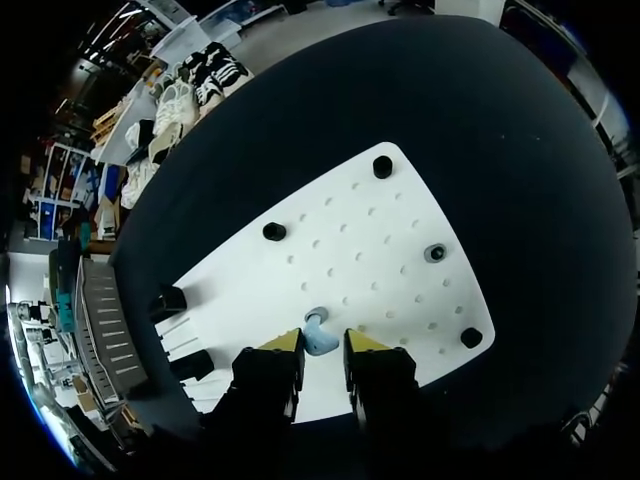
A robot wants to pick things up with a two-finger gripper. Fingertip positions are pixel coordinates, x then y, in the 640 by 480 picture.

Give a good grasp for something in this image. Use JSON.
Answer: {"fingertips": [[188, 341], [209, 382]]}

